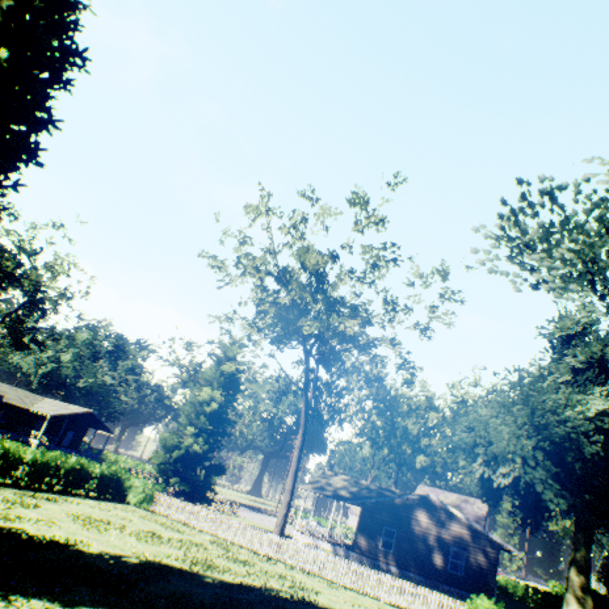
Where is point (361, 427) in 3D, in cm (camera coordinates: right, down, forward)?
(831, 1800, 5886)

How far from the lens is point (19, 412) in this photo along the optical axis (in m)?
55.6

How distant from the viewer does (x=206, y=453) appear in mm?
36090

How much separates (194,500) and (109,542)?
1902 cm

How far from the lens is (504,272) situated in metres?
14.5

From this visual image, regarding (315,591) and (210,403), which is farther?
(210,403)

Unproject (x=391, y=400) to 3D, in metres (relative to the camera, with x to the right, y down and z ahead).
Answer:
(11.42, 12.83, 53.29)

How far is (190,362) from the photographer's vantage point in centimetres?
6281

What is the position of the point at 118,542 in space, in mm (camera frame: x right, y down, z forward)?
(-7892, 10231, 17250)

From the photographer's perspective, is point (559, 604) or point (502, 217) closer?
point (502, 217)

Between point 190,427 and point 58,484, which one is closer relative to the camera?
point 58,484

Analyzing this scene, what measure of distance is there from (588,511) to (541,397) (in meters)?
8.93

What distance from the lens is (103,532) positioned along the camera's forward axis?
1828cm

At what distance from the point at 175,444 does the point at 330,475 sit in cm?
1440

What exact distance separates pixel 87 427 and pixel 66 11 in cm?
6108

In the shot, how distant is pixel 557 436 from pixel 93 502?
30.5m

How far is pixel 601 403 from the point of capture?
2726 cm

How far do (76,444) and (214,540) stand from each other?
158 ft

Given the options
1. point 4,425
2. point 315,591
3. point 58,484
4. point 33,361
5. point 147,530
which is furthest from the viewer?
point 33,361

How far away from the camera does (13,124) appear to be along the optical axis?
49.5 feet

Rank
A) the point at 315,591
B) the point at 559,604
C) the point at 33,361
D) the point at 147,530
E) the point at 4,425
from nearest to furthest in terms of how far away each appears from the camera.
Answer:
the point at 315,591, the point at 147,530, the point at 559,604, the point at 4,425, the point at 33,361

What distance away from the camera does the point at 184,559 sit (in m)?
17.2

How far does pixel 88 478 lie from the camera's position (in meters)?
27.5
